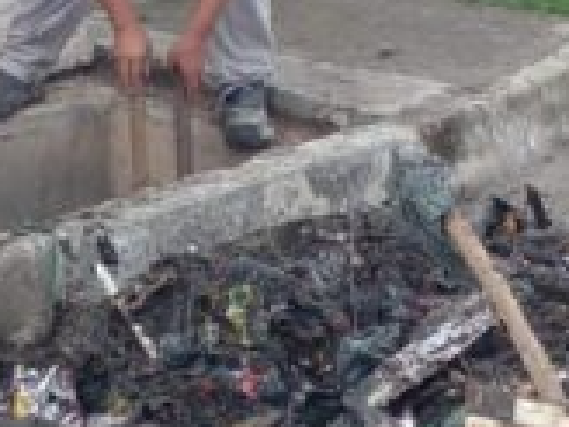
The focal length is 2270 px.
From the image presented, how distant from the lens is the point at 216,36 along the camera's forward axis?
628 centimetres

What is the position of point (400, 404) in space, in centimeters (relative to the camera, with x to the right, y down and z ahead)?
(23, 38, 453)

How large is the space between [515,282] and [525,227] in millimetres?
618

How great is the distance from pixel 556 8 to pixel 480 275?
3.33m

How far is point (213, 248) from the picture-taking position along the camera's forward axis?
5.21 metres

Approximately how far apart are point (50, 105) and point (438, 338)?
1.88 meters

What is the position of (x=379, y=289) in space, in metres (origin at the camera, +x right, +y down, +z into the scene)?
(0.21, 0.17, 5.01)

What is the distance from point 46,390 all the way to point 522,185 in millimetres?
2461

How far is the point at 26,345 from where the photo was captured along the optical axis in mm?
4663

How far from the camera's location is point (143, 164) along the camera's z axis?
6160mm

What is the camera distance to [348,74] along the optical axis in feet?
22.5

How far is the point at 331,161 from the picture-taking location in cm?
572

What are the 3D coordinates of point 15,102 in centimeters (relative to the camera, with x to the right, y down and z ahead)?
(-73, -30, 611)

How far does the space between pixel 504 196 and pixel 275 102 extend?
0.69 m

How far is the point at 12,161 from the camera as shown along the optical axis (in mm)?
6051

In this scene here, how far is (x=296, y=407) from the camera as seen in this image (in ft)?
14.8

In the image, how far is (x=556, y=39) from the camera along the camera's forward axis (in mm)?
7480
